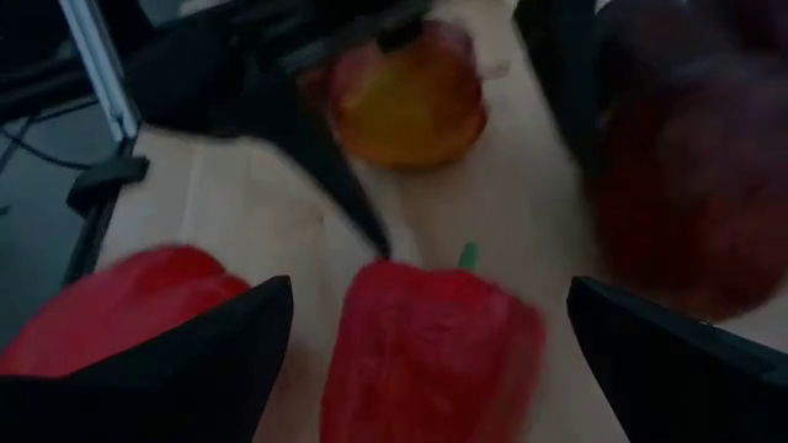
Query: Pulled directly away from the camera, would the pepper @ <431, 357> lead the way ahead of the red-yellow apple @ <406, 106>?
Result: No
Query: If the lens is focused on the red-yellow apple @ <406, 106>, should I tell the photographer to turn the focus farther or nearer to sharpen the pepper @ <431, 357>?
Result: Nearer
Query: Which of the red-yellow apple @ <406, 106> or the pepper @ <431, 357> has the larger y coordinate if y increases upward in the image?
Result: The red-yellow apple
